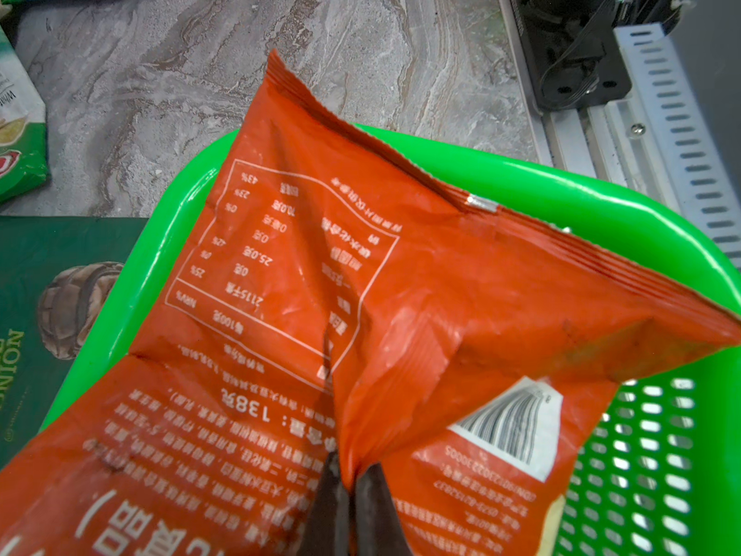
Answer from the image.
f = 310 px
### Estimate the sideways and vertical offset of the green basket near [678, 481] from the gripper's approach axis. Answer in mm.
right: 126, down: 29

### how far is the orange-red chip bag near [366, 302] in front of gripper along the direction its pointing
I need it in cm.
2

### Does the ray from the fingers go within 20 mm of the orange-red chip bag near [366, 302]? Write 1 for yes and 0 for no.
0

